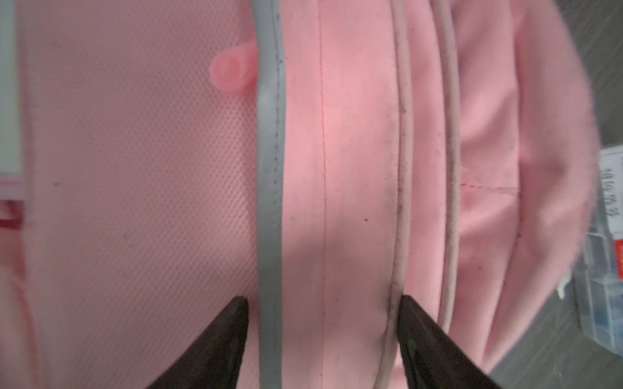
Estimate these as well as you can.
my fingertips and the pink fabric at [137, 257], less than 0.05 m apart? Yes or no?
No.

